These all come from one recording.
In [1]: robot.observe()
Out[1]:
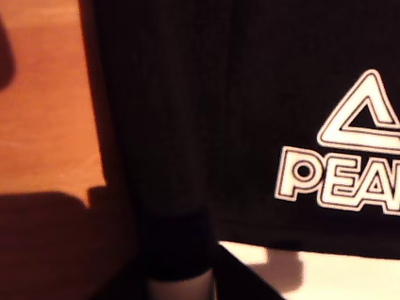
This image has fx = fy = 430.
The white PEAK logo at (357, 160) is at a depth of 5 in.
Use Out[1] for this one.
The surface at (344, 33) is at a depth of 5 in.
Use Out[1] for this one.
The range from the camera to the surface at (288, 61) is 5 in.
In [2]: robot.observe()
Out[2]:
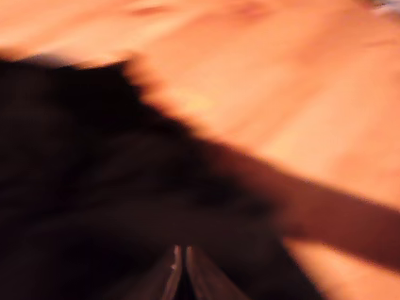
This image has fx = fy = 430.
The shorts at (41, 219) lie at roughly 9 in from the camera.
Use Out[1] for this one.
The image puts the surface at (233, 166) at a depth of 5 in.
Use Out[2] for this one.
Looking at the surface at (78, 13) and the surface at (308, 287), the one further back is the surface at (78, 13).
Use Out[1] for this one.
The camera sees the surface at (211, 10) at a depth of 5 in.
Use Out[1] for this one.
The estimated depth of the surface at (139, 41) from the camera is 4 in.
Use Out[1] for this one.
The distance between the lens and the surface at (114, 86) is 4 in.
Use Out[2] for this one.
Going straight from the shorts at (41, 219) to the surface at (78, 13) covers 9 in.
